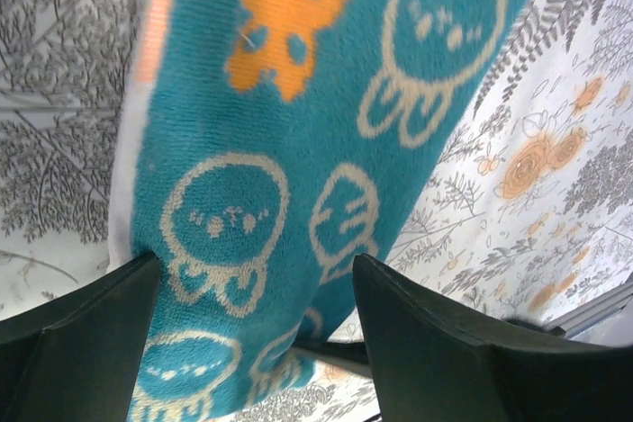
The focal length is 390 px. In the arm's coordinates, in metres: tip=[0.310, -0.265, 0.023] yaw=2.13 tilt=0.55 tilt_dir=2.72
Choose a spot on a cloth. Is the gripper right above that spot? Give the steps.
Cloth: at (301, 91)
Spot straight below the gripper: (247, 250)
Offset right in the image ≈ 0.024 m
Offset up in the image ≈ 0.059 m
Image right, in the arm's axes = (cos(yaw), sin(yaw)) = (cos(2.13), sin(2.13)) = (-0.531, 0.848)
Image up, in the arm's axes = (-sin(yaw), cos(yaw)) = (-0.848, -0.531)
Move = offset right × image right + offset up × image up = 0.024 × (-0.531, 0.848) + 0.059 × (-0.848, -0.531) = (-0.063, -0.011) m
New position = tip + move = (0.310, -0.265) + (-0.063, -0.011) = (0.247, -0.276) m
Distance to move = √((-0.063)² + (-0.011)²) = 0.064 m
Lined up (within 0.02 m)? 0.064 ≥ 0.02, so no
